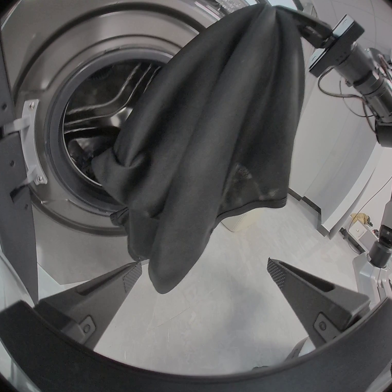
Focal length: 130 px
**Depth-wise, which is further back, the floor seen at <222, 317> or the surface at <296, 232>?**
The surface at <296, 232> is the more distant one.

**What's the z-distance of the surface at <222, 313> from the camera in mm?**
Roughly 398 millimeters.

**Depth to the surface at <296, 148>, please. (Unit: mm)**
The camera is 1756 millimeters from the surface at <296, 148>.

